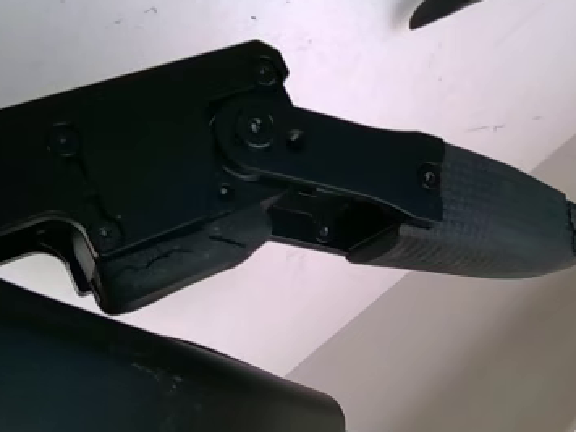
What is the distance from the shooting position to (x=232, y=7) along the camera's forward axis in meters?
0.293

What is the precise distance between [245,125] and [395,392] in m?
0.770

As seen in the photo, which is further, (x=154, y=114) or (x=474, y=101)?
(x=474, y=101)

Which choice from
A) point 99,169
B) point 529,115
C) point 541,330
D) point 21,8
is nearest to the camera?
point 99,169

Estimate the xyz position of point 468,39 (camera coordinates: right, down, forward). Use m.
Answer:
(0.137, -0.134, 0.486)

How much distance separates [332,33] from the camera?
35.8 centimetres

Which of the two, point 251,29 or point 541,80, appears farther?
point 541,80

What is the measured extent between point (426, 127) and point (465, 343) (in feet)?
1.340

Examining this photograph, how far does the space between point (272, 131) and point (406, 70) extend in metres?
0.377

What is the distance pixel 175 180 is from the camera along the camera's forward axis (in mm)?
84

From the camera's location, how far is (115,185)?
0.266ft

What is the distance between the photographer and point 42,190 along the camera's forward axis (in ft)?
0.254

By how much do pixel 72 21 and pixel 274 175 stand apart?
0.607ft

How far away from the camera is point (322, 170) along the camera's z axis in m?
0.092

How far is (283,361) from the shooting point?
66.8cm

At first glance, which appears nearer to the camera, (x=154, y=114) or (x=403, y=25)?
(x=154, y=114)

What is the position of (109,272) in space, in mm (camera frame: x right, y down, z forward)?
(-23, 7, 81)

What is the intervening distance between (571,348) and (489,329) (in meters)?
0.127

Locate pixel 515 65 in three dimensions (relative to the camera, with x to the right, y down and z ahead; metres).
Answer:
(0.208, -0.138, 0.583)

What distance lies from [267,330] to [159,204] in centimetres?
50.6

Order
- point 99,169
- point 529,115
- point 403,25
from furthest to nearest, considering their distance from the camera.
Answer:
point 529,115, point 403,25, point 99,169

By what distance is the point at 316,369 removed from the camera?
758 mm

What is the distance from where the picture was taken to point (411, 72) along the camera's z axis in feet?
1.489
